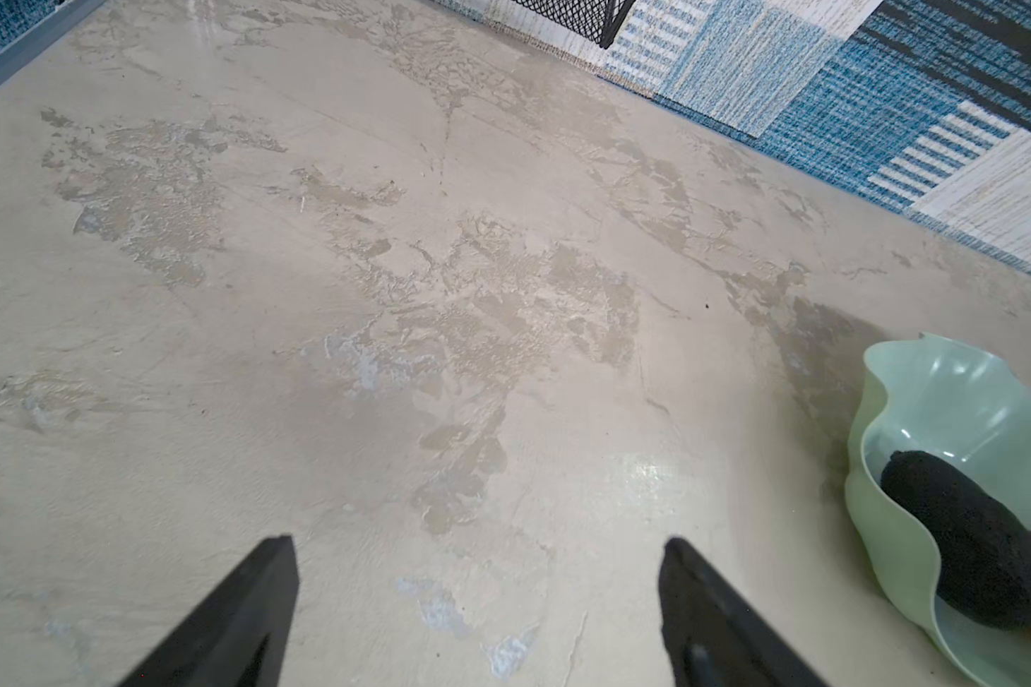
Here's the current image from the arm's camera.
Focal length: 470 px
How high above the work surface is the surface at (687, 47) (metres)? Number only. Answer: 0.04
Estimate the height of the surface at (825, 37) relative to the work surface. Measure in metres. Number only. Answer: 0.10
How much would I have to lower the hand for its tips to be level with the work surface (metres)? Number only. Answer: 0.15
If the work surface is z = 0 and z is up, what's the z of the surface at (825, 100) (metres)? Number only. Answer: 0.05
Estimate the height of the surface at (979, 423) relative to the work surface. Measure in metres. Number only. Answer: 0.03
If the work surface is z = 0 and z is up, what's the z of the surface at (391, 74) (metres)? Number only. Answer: 0.00
